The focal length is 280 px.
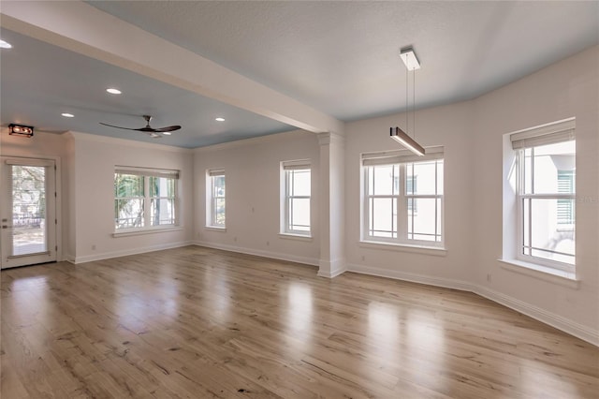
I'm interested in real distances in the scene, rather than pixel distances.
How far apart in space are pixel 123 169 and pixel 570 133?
812cm

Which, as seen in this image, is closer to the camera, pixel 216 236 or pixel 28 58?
pixel 28 58

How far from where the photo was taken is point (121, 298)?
3920mm

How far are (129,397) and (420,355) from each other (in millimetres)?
2334

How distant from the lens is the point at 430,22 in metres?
2.26

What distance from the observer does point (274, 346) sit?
2662 mm

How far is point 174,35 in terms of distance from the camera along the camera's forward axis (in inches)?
95.5

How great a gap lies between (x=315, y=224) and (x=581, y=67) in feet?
14.2

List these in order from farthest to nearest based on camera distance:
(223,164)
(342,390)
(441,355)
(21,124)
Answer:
(223,164) → (21,124) → (441,355) → (342,390)

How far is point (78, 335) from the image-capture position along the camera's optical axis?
286cm

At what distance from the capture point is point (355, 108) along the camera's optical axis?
4438 millimetres

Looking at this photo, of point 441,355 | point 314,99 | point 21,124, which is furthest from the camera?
point 21,124

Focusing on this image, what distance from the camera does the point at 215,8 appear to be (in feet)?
6.88

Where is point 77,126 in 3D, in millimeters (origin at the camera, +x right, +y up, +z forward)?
(-4346, 1418, 5465)

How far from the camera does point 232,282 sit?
4.64m

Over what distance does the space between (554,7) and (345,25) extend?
1.54 metres

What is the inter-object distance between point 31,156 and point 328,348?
23.0 ft

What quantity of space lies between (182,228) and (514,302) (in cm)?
756

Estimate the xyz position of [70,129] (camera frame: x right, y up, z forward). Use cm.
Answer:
(-467, 142, 571)

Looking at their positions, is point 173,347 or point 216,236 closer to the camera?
point 173,347

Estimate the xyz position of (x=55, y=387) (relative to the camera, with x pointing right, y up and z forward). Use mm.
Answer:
(-1825, -1404, 2092)

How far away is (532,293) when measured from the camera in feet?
10.8

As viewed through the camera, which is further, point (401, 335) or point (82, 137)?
point (82, 137)
